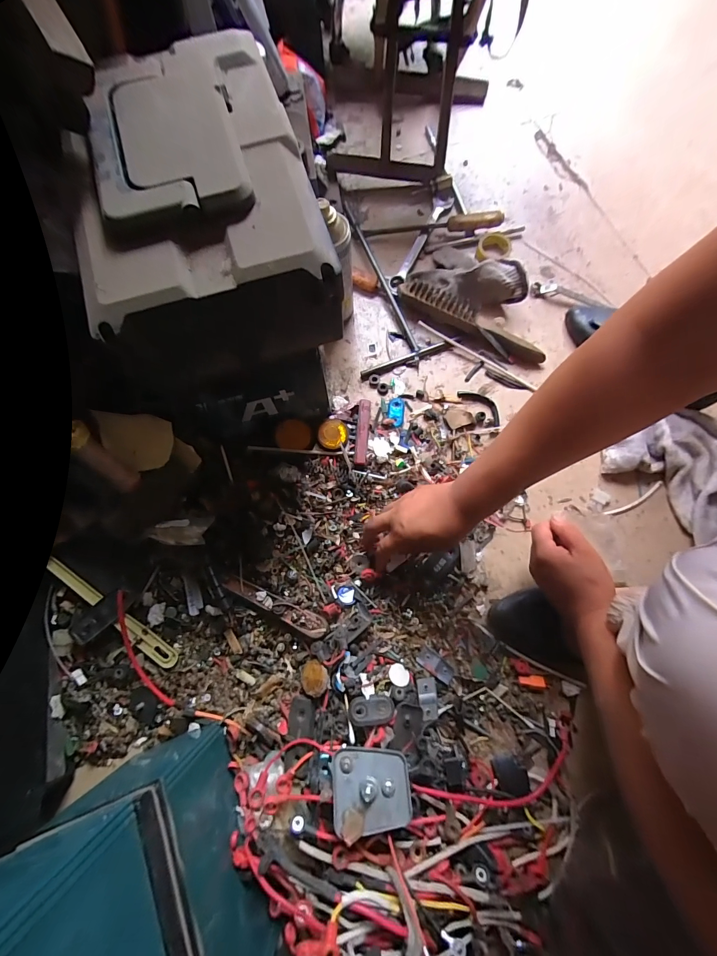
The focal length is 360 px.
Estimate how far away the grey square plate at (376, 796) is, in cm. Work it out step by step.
Edges: (351, 747), (351, 846)
Actual size ~ 10.4 cm
Size in pixels = 846 - 747 = 99 px
Depth = focal length * actual size / size in pixels = 360 * 10.4 / 99 = 37.8 cm
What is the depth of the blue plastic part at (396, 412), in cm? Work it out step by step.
Edges: (398, 397), (396, 428)
Actual size ~ 4.9 cm
Size in pixels = sqrt((398 - 396)**2 + (428 - 397)**2) = 31 px
Depth = focal length * actual size / size in pixels = 360 * 4.9 / 31 = 56.9 cm
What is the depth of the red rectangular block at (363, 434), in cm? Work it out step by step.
Edges: (365, 399), (359, 469)
Actual size ~ 10.5 cm
Size in pixels = sqrt((365 - 359)**2 + (469 - 399)**2) = 70 px
Depth = focal length * actual size / size in pixels = 360 * 10.5 / 70 = 54.0 cm
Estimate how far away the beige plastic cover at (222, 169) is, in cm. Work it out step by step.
Edges: (178, 42), (235, 289)
Actual size ~ 21.9 cm
Size in pixels = sqrt((235 - 178)**2 + (289 - 42)**2) = 253 px
Depth = focal length * actual size / size in pixels = 360 * 21.9 / 253 = 31.2 cm
